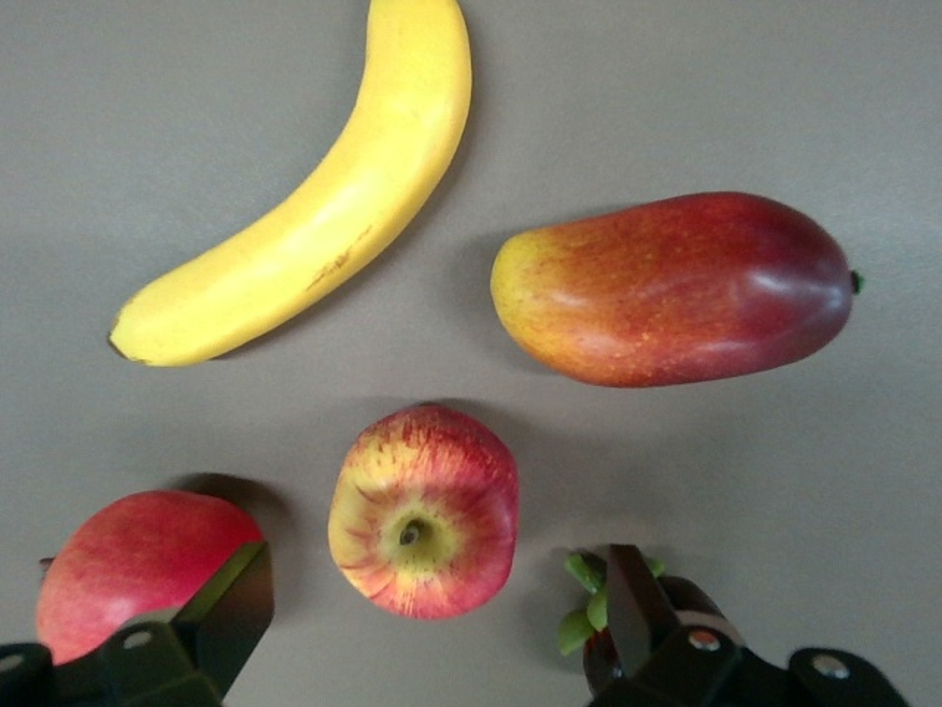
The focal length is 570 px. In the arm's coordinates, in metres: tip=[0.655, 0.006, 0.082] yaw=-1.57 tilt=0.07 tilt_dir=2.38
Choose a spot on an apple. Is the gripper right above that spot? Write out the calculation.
Apple: at (423, 508)
Going straight down, the gripper lands at: (447, 538)
Gap right in the image ≈ -0.008 m
Gap up in the image ≈ 0.010 m
Image right, in the arm's axes = (cos(yaw), sin(yaw)) = (cos(-1.57), sin(-1.57)) = (0.001, -1.000)
Image up, in the arm's axes = (-sin(yaw), cos(yaw)) = (1.000, 0.001)
Move = gap right * image right + gap up * image up = -0.008 * (0.001, -1.000) + 0.010 * (1.000, 0.001) = (0.010, 0.008) m
Goal = tip + move = (0.655, 0.006) + (0.010, 0.008) = (0.665, 0.014) m
Distance to move = sqrt(0.010^2 + 0.008^2) = 0.013 m
Lined up (within 0.02 m)? 0.013 < 0.02, so yes
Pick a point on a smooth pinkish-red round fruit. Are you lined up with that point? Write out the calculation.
Smooth pinkish-red round fruit: at (142, 556)
Going straight down, the gripper lands at: (447, 538)
Gap right in the image ≈ -0.109 m
Gap up in the image ≈ -0.010 m
Image right, in the arm's axes = (cos(yaw), sin(yaw)) = (cos(-1.57), sin(-1.57)) = (0.001, -1.000)
Image up, in the arm's axes = (-sin(yaw), cos(yaw)) = (1.000, 0.001)
Move = gap right * image right + gap up * image up = -0.109 * (0.001, -1.000) + (-0.010) * (1.000, 0.001) = (-0.010, 0.109) m
Goal = tip + move = (0.655, 0.006) + (-0.010, 0.109) = (0.645, 0.115) m
Distance to move = sqrt((-0.010)^2 + 0.109^2) = 0.109 m
Lined up (within 0.02 m)? 0.109 >= 0.02, so no
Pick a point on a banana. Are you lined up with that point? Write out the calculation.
Banana: at (262, 276)
Going straight down, the gripper lands at: (447, 538)
Gap right in the image ≈ -0.065 m
Gap up in the image ≈ 0.087 m
Image right, in the arm's axes = (cos(yaw), sin(yaw)) = (cos(-1.57), sin(-1.57)) = (0.001, -1.000)
Image up, in the arm's axes = (-sin(yaw), cos(yaw)) = (1.000, 0.001)
Move = gap right * image right + gap up * image up = -0.065 * (0.001, -1.000) + 0.087 * (1.000, 0.001) = (0.087, 0.065) m
Goal = tip + move = (0.655, 0.006) + (0.087, 0.065) = (0.742, 0.071) m
Distance to move = sqrt(0.087^2 + 0.065^2) = 0.109 m
Lined up (within 0.02 m)? 0.109 >= 0.02, so no
